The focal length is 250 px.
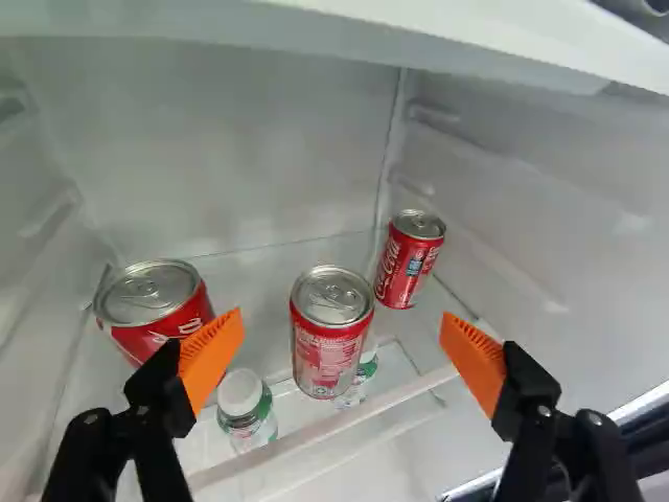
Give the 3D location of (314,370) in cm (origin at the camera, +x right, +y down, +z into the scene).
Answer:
(-2.3, 7.5, 17.5)

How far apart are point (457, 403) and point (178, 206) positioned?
450 mm

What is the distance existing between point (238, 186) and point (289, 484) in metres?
0.367

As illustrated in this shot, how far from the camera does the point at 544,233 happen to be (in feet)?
0.693

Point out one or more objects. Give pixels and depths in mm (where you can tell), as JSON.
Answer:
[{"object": "glossy red cylindrical can", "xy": [325, 351], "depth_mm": 157}, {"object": "clear bottle", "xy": [248, 420]}, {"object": "broader red can", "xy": [152, 303], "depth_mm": 141}, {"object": "slim red can", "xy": [410, 261], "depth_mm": 245}]

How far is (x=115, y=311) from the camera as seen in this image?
5.28 inches

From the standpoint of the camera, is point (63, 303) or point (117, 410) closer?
point (63, 303)

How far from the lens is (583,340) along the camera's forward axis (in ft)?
0.658

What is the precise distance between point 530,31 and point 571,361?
257mm

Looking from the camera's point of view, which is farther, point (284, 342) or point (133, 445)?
point (284, 342)

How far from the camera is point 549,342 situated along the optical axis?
22.6 centimetres

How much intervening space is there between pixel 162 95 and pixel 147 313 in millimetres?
223

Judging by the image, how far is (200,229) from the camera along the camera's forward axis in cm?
31.8

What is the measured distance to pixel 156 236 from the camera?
30.1cm

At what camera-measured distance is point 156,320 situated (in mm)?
136

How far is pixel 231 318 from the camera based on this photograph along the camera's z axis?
160 mm

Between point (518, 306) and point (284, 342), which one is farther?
point (284, 342)

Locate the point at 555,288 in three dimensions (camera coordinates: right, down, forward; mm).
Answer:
(180, 21, 212)
